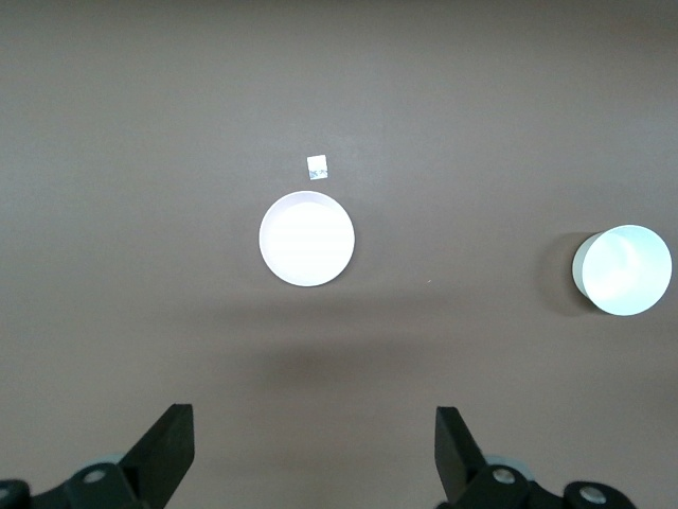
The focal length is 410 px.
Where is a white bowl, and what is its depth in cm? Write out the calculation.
Pixel: (623, 270)
Endpoints: (622, 226), (622, 315)
Size in pixels = 315 - 226 = 89 px
Real size ~ 12.0 cm
Distance = focal length * real size / size in pixels = 410 * 12.0 / 89 = 55.3 cm
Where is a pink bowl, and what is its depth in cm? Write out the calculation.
Pixel: (307, 239)
Endpoints: (259, 239), (354, 239)
Size in pixels = 354 - 259 = 95 px
Real size ~ 12.8 cm
Distance = focal length * real size / size in pixels = 410 * 12.8 / 95 = 55.2 cm
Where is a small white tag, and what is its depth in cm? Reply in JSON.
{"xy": [317, 165], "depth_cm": 54.5}
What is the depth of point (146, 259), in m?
0.56
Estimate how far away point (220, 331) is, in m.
0.57
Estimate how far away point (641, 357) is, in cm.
58.3
